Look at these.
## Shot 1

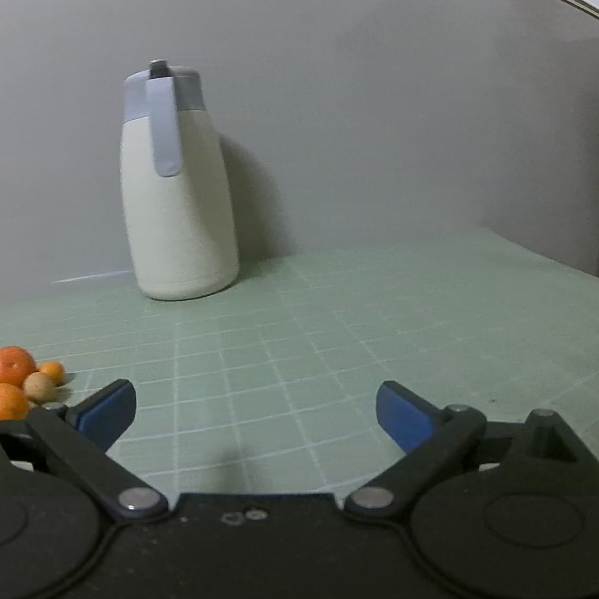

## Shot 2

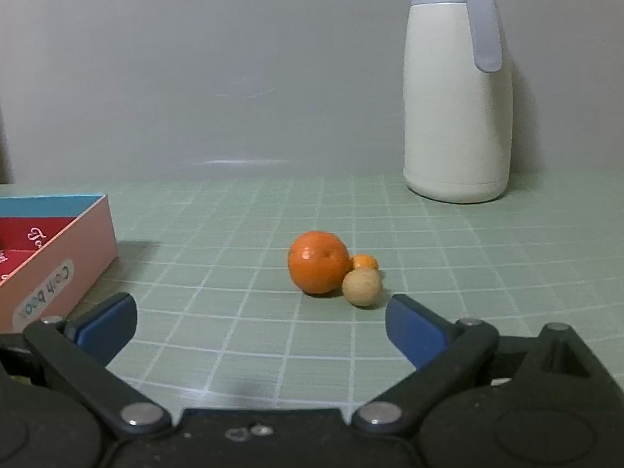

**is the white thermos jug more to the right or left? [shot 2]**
right

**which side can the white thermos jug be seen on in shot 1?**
left

